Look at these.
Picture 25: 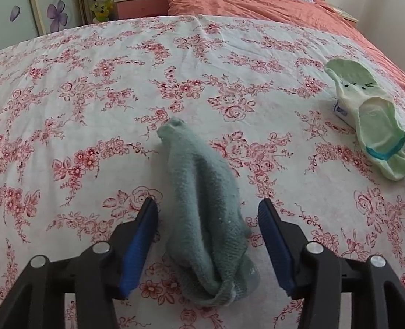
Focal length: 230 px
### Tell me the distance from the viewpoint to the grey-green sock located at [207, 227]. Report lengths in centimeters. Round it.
11 cm

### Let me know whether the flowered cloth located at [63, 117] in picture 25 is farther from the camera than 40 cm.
no

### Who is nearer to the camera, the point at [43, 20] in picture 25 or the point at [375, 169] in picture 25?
the point at [375, 169] in picture 25

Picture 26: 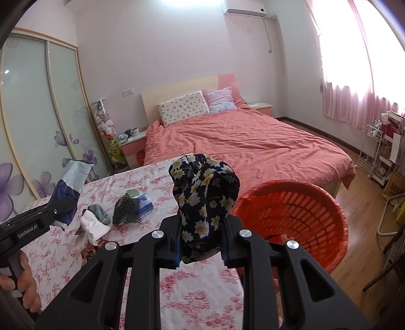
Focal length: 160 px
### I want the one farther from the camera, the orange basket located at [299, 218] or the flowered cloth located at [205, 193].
the orange basket

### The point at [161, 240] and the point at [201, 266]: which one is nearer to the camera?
the point at [161, 240]

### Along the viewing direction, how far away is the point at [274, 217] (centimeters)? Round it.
42 cm

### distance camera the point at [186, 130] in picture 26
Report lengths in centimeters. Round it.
167 cm

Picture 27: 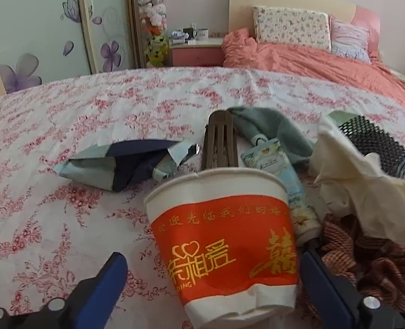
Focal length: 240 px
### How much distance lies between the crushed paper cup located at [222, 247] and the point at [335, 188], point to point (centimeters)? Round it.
8 cm

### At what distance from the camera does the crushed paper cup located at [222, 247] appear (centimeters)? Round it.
11 cm

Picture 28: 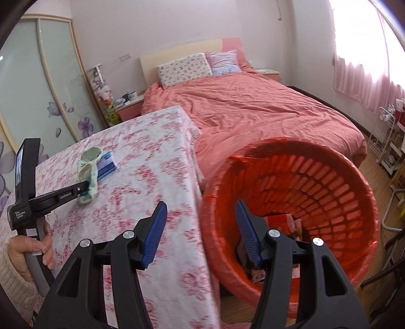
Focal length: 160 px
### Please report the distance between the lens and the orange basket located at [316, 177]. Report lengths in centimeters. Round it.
25 cm

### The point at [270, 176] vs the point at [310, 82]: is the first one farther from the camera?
no

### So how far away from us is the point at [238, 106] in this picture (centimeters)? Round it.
100 cm

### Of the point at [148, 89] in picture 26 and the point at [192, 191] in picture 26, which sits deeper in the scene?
the point at [148, 89] in picture 26

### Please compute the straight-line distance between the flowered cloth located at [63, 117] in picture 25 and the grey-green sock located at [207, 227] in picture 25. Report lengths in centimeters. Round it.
15 cm

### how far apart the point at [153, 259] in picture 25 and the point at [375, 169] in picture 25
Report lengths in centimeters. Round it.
18 cm

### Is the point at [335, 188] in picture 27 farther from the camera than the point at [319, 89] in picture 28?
no

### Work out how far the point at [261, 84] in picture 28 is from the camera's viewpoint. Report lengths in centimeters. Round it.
133 cm

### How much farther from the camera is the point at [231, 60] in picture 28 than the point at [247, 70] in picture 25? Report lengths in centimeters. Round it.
157 cm

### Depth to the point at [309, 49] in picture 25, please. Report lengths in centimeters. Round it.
27 cm

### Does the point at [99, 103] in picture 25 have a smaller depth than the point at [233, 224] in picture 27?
no

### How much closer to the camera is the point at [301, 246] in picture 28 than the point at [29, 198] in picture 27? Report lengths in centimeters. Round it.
12 cm

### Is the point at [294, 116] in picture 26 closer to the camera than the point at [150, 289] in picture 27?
no

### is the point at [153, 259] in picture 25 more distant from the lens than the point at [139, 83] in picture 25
no

